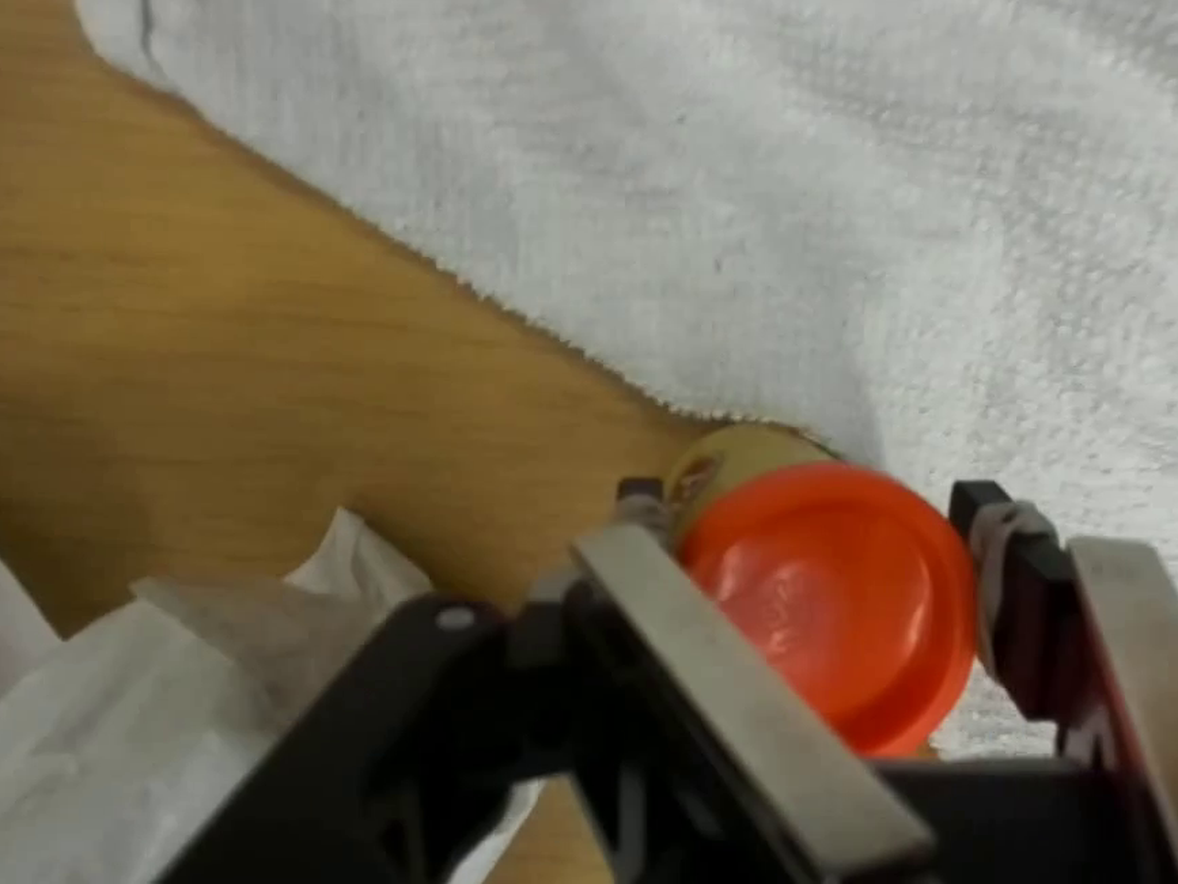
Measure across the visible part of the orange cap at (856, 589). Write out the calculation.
Actual span ≈ 4.7 cm
Edge pixels: (754, 479), (957, 698)
Span in pixels = √((957 − 754)² + (698 − 479)²) = 299 px
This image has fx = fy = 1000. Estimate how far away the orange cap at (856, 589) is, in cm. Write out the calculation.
Depth = focal length × actual span ÷ span in pixels = 1000 × 4.7 ÷ 299 = 15.7 cm
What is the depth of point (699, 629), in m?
0.11
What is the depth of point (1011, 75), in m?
0.21
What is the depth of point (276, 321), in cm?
21.5
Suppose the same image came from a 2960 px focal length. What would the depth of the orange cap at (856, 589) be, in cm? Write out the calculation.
Depth = focal length × actual span ÷ span in pixels = 2960 × 4.7 ÷ 299 = 46.5 cm
